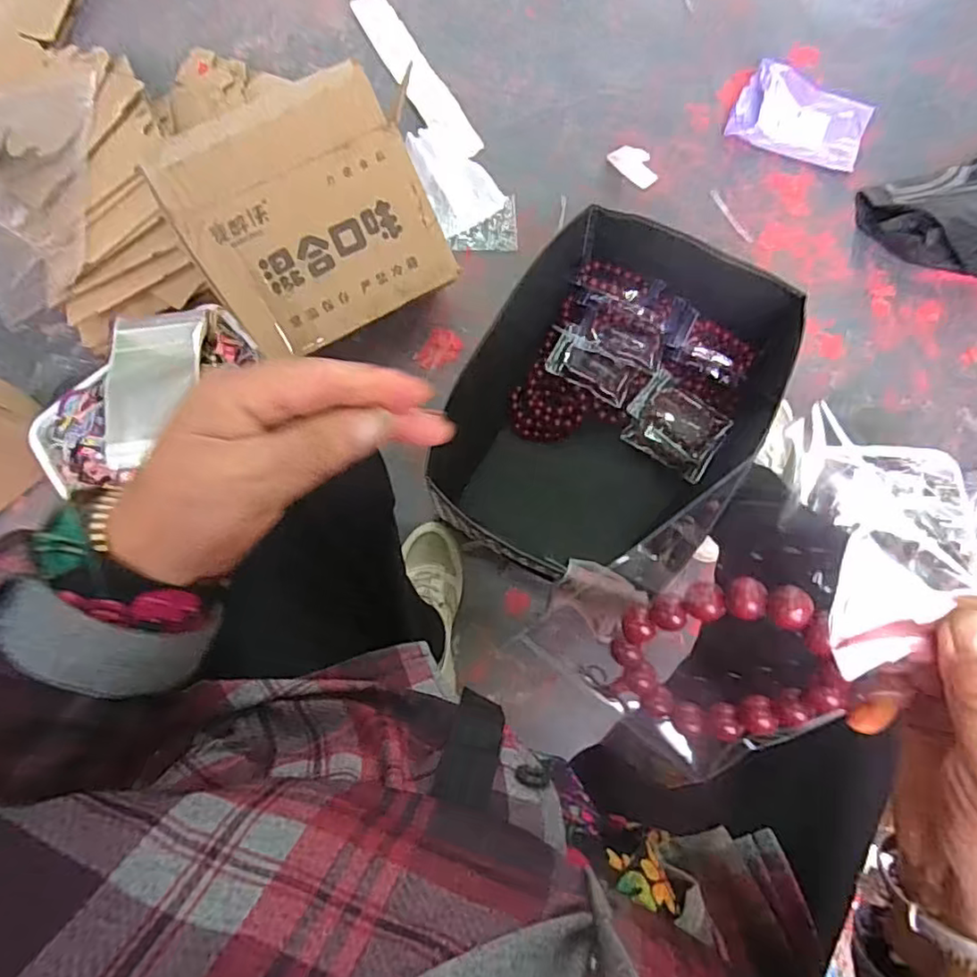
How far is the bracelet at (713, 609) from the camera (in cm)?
24.3
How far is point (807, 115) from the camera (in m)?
0.952
